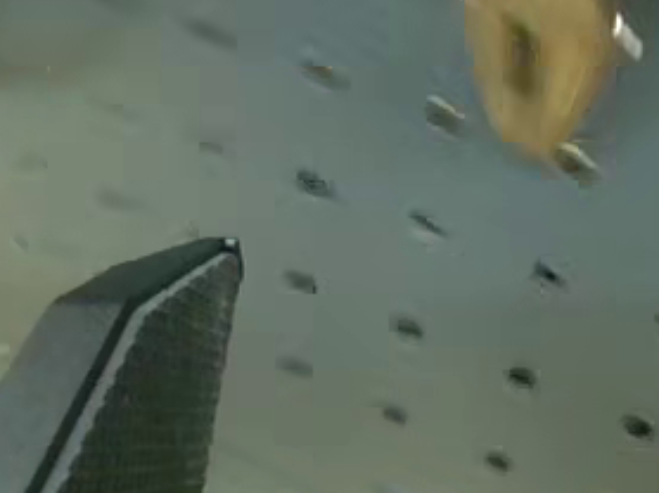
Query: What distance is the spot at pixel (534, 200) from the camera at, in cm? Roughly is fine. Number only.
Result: 15
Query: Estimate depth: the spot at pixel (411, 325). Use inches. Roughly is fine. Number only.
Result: 7
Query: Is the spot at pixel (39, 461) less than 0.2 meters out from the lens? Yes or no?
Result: yes
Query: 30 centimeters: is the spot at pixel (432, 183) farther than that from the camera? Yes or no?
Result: no
